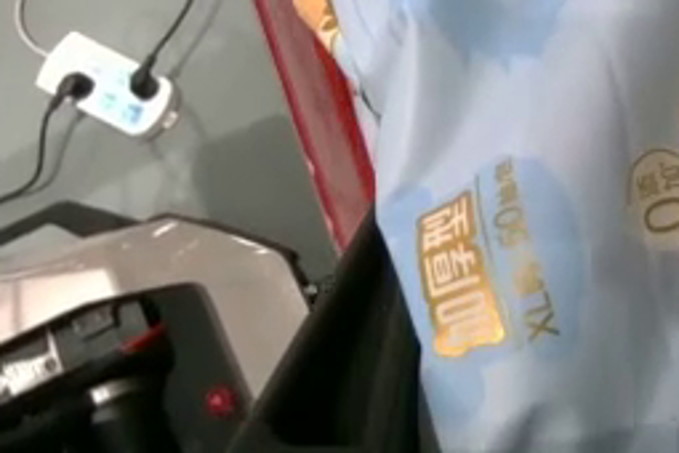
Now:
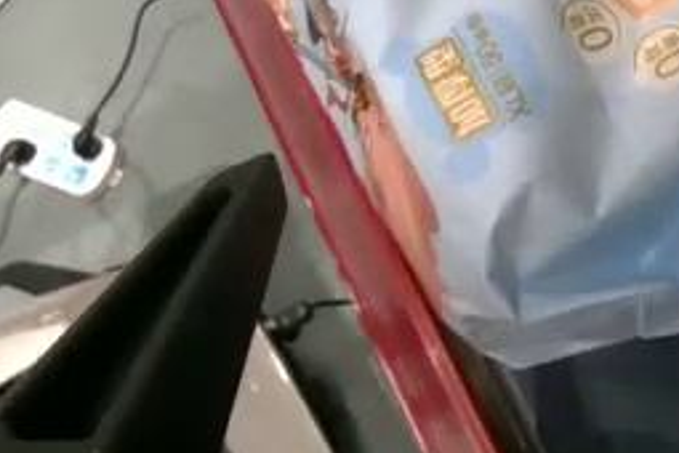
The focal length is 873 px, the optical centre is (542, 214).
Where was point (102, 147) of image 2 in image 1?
[158, 88]
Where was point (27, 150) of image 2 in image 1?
[85, 85]
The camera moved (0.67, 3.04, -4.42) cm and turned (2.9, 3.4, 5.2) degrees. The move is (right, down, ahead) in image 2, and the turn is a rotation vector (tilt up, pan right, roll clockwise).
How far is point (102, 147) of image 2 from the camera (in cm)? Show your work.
In image 1: (158, 88)
Lens distortion: small
Without the rotation = (158, 88) rotated by (-2.9, -3.4, -5.2) degrees = (88, 168)
Parallax in y = 168 - 147 = 21 px
Pixels from centre = 168 - 214 = -46 px
Depth = (focal length * move down - pixels from centre * move ahead) / parallax = (873 * 3.04 - (-46) * (-4.42)) / 21 = (2653.92 - 203.32) / 21 = 2450.6 / 21 = 116.7 cm
